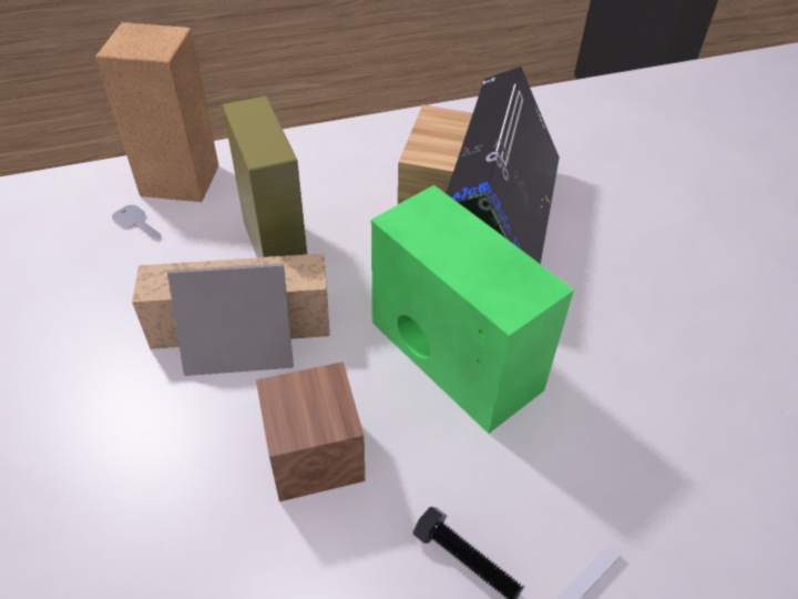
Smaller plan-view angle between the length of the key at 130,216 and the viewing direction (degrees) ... 50
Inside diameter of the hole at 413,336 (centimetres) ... 3.3
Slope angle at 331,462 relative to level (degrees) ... 90
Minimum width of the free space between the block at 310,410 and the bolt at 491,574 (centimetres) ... 4.4
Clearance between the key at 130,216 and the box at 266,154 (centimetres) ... 6.5
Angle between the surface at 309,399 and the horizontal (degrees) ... 0
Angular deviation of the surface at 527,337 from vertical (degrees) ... 0
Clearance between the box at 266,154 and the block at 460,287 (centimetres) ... 6.4
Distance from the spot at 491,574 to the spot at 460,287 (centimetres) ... 15.6
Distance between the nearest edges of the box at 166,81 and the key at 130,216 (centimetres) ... 1.3
